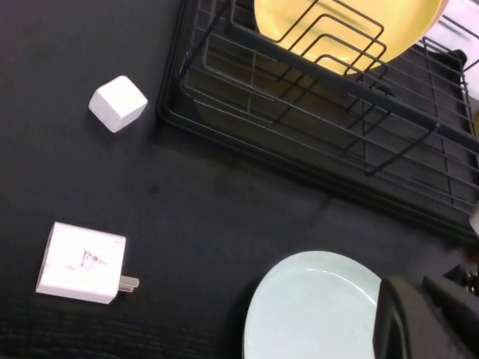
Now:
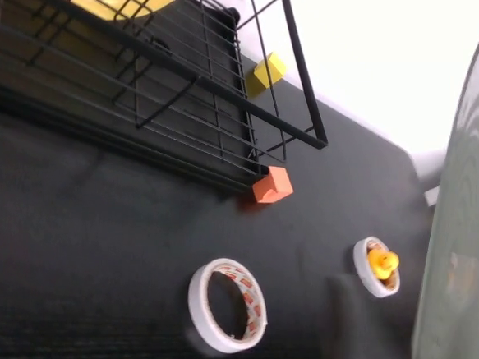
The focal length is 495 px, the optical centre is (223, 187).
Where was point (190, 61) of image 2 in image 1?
[415, 107]
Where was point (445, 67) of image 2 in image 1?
out of view
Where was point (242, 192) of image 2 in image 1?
[475, 242]
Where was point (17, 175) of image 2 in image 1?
[265, 218]
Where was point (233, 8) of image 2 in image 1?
[459, 50]
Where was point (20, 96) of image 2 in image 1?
[268, 149]
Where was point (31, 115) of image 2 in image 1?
[275, 165]
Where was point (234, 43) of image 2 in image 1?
[461, 85]
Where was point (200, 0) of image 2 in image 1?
[425, 46]
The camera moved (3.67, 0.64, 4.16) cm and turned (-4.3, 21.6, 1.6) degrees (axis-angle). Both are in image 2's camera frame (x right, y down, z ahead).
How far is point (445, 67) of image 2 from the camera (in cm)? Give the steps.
Match in image 1: out of view, so can't triangulate
Depth ≈ 96.2 cm
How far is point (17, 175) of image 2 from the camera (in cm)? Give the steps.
Match in image 1: (265, 218)
Lens distortion: small
Corrected for the turn = (265, 218) rotated by (4.3, -21.6, -1.6) degrees = (74, 182)
Disparity in x = 74 - 17 = 57 px
Pixels from centre = 74 - 223 = -149 px
Depth = (focal length × move right - pixels from centre × move ahead) / disparity = (495 × 3.67 - (-149) × 4.16) / 57 = (1816.65 - (-619.84)) / 57 = 2436.49 / 57 = 42.7 cm
